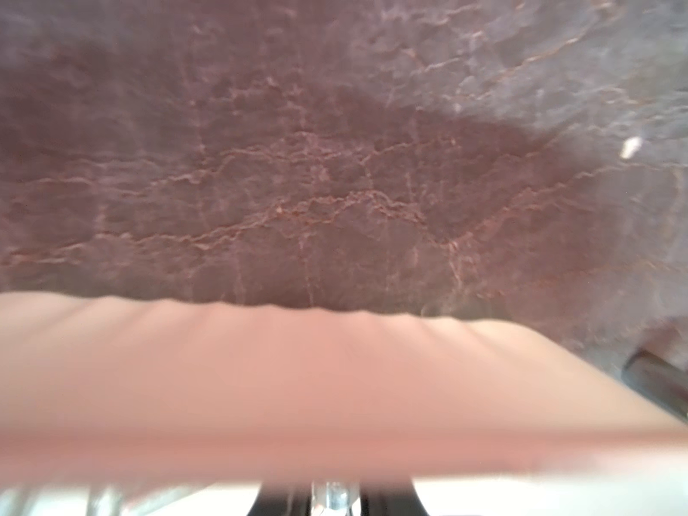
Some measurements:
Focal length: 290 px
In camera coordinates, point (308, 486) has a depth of 0.063 m.
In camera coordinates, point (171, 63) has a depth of 0.076 m.
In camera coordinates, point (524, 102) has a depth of 0.092 m.
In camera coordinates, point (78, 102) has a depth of 0.075 m.
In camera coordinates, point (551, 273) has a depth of 0.112 m.
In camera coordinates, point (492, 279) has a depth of 0.109 m.
